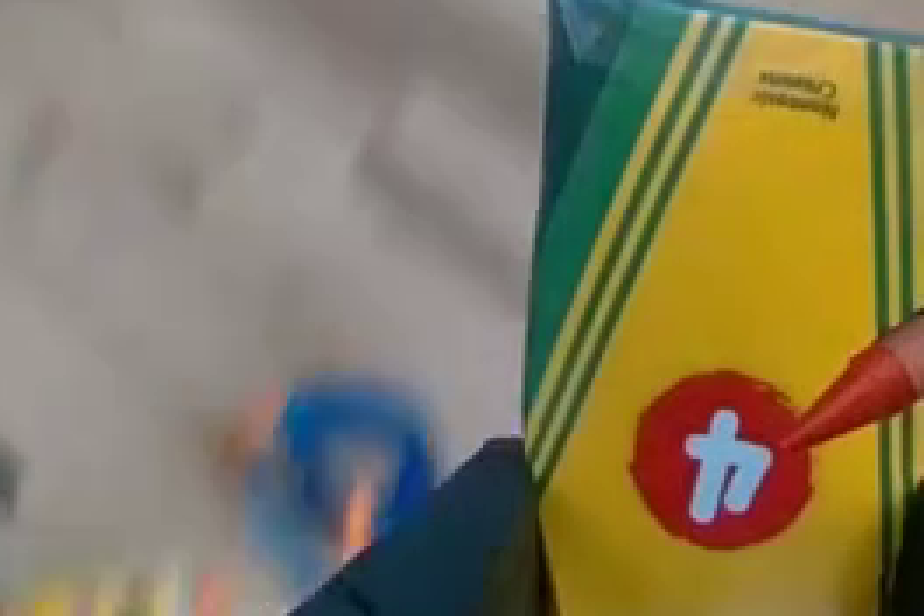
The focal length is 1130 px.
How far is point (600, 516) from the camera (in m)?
0.091
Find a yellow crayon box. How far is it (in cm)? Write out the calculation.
Pixel: (778, 152)
Edges: (526, 443), (921, 471)
Apparent size = √((921 - 526)² + (471 - 443)²) = 396 px
Real size ≈ 3.1 cm
Depth = focal length · real size / apparent size = 1130 · 3.1 / 396 = 8.8 cm
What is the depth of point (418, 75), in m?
0.390
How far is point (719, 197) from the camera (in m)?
0.085
